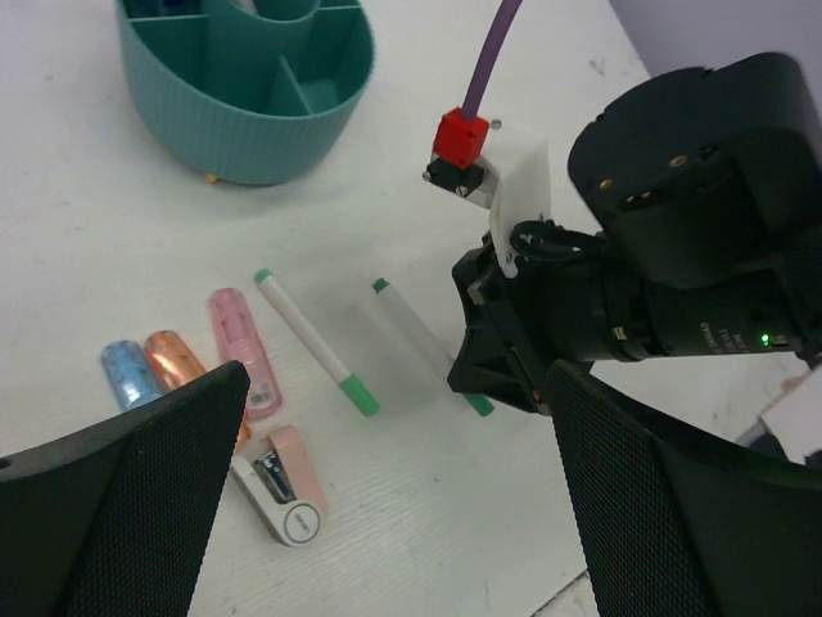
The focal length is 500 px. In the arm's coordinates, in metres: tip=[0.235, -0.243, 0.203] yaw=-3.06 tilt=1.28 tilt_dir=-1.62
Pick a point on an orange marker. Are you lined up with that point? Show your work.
Orange marker: pixel (180, 365)
Going straight down, the gripper lands at: (280, 460)
Error right in the picture ≈ -0.062 m
Error up in the picture ≈ 0.051 m
Picture right, in the arm's axes = (cos(yaw), sin(yaw)) = (cos(-3.06), sin(-3.06)) = (-0.997, -0.082)
Picture up, in the arm's axes = (-sin(yaw), cos(yaw)) = (0.082, -0.997)
Move = error right · picture right + error up · picture up = -0.062 · (-0.997, -0.082) + 0.051 · (0.082, -0.997) = (0.066, -0.046) m
Goal = tip + move = (0.235, -0.243) + (0.066, -0.046) = (0.301, -0.289) m
Distance to move = √(0.066² + (-0.046)²) = 0.080 m
Lined up (within 0.02 m)? 0.080 ≥ 0.02, so no
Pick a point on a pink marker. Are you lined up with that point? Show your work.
Pink marker: pixel (240, 346)
Going straight down, the gripper lands at: (280, 460)
Error right in the picture ≈ -0.031 m
Error up in the picture ≈ 0.068 m
Picture right, in the arm's axes = (cos(yaw), sin(yaw)) = (cos(-3.06), sin(-3.06)) = (-0.997, -0.082)
Picture up, in the arm's axes = (-sin(yaw), cos(yaw)) = (0.082, -0.997)
Move = error right · picture right + error up · picture up = -0.031 · (-0.997, -0.082) + 0.068 · (0.082, -0.997) = (0.036, -0.065) m
Goal = tip + move = (0.235, -0.243) + (0.036, -0.065) = (0.271, -0.308) m
Distance to move = √(0.036² + (-0.065)²) = 0.074 m
Lined up (within 0.02 m)? 0.074 ≥ 0.02, so no
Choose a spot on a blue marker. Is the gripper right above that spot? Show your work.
Blue marker: pixel (127, 377)
Going straight down, the gripper lands at: (280, 460)
Error right in the picture ≈ -0.088 m
Error up in the picture ≈ 0.040 m
Picture right, in the arm's axes = (cos(yaw), sin(yaw)) = (cos(-3.06), sin(-3.06)) = (-0.997, -0.082)
Picture up, in the arm's axes = (-sin(yaw), cos(yaw)) = (0.082, -0.997)
Move = error right · picture right + error up · picture up = -0.088 · (-0.997, -0.082) + 0.040 · (0.082, -0.997) = (0.091, -0.033) m
Goal = tip + move = (0.235, -0.243) + (0.091, -0.033) = (0.326, -0.276) m
Distance to move = √(0.091² + (-0.033)²) = 0.097 m
Lined up (within 0.02 m)? 0.097 ≥ 0.02, so no
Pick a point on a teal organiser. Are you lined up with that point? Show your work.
Teal organiser: pixel (257, 127)
Going straight down, the gripper lands at: (280, 460)
Error right in the picture ≈ -0.045 m
Error up in the picture ≈ 0.169 m
Picture right, in the arm's axes = (cos(yaw), sin(yaw)) = (cos(-3.06), sin(-3.06)) = (-0.997, -0.082)
Picture up, in the arm's axes = (-sin(yaw), cos(yaw)) = (0.082, -0.997)
Move = error right · picture right + error up · picture up = -0.045 · (-0.997, -0.082) + 0.169 · (0.082, -0.997) = (0.059, -0.165) m
Goal = tip + move = (0.235, -0.243) + (0.059, -0.165) = (0.294, -0.408) m
Distance to move = √(0.059² + (-0.165)²) = 0.175 m
Lined up (within 0.02 m)? 0.175 ≥ 0.02, so no
